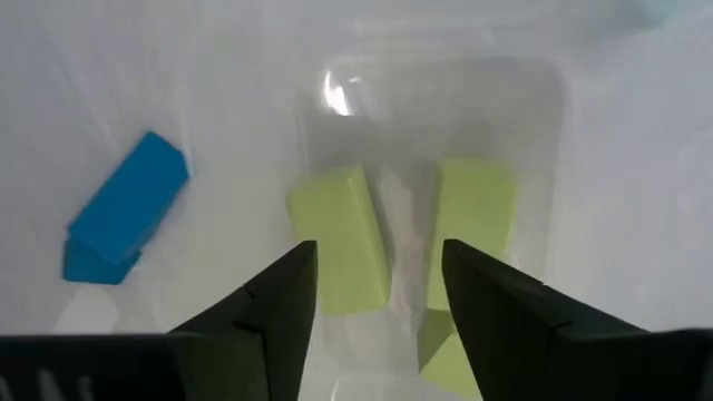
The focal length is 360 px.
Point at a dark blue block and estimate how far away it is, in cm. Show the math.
Pixel: (115, 224)
Opposite edges: (93, 252), (175, 149)
Span in pixels = sqrt((175 - 93)^2 + (252 - 149)^2) = 132 px
True span: about 6.6 cm
Depth = focal length * true span / span in pixels = 360 * 6.6 / 132 = 18.0 cm
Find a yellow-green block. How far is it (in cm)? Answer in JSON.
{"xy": [330, 206], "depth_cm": 15.1}
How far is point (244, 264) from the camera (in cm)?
20.6
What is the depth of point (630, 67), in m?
0.153
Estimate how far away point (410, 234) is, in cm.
18.7
